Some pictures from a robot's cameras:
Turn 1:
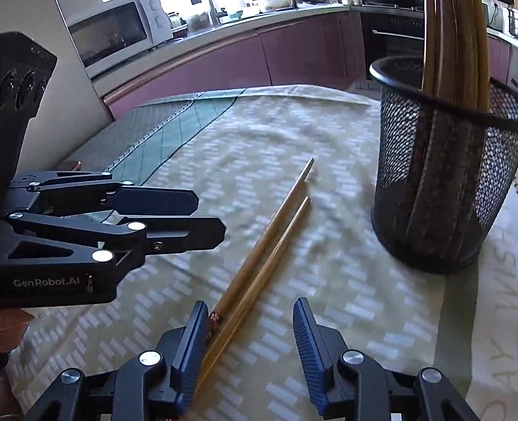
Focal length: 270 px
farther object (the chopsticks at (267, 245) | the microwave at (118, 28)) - the microwave
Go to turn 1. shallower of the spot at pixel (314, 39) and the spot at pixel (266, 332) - the spot at pixel (266, 332)
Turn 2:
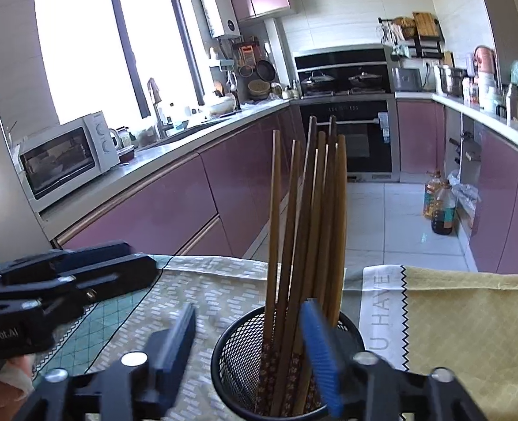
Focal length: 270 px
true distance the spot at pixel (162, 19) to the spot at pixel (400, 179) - 247.5 cm
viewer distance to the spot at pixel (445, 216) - 139.8 cm
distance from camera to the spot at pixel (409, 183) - 213.0 cm
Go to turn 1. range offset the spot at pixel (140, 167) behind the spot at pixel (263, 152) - 3.8 cm
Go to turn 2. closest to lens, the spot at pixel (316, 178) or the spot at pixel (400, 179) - the spot at pixel (316, 178)
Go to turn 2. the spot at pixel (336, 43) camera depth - 225.3 cm
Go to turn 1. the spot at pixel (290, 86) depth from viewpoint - 33.7 cm
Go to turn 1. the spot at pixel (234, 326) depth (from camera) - 13.2 cm
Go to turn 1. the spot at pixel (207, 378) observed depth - 11.3 cm
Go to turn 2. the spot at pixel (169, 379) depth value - 6.6 cm
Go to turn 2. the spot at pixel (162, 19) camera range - 178.2 cm
